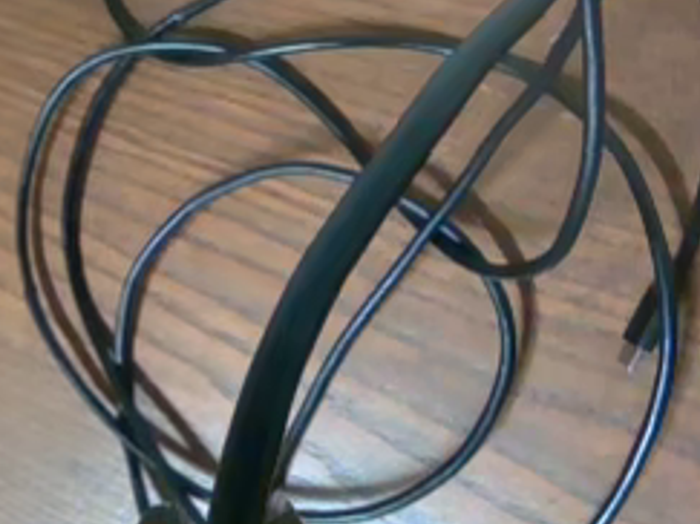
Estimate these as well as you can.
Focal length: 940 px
**Question:** From where this photo was taken, how far away is the spot at column 286, row 122? A rough figure will do. Tell me briefly.
**Answer:** Maybe 328 mm.

**Question:** Compute the norm of the vector from the spot at column 462, row 318 to the spot at column 396, row 416. A rough figure will do. Tell me briefly.
**Answer:** Roughly 39 mm in a straight line.

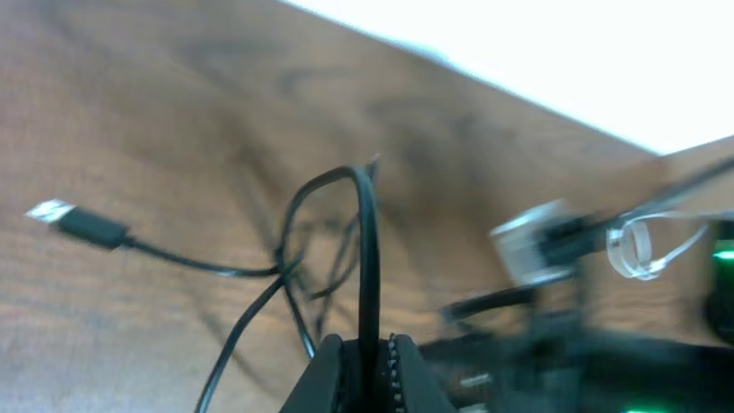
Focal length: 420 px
**Question:** From where this photo was taken, how far away is the spot at column 199, row 266? A rough figure will do. Tell me briefly.
**Answer:** Maybe 360 mm.

**Question:** Compute the norm of the vector from the spot at column 38, row 249 to the spot at column 199, row 92. A rough figure will do. Tell me briefly.
**Answer:** Roughly 183 mm in a straight line.

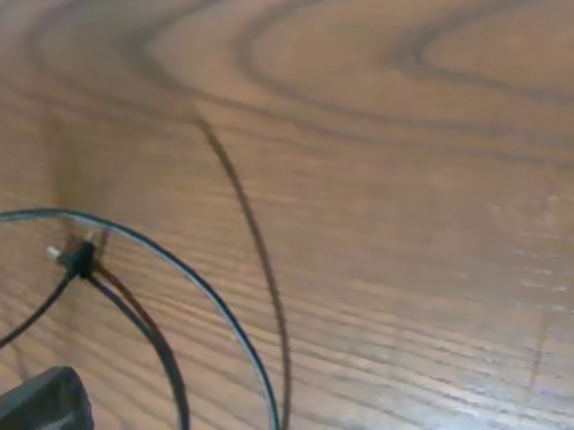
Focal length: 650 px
**Question:** From where this photo was taken, how far away is the spot at column 525, row 74? A rough figure will do. Tell me briefly.
**Answer:** Maybe 285 mm.

**Question:** Compute the norm of the vector from the spot at column 503, row 405 to the spot at column 571, row 239. A rough figure will do. Tell me briefly.
**Answer:** Roughly 81 mm in a straight line.

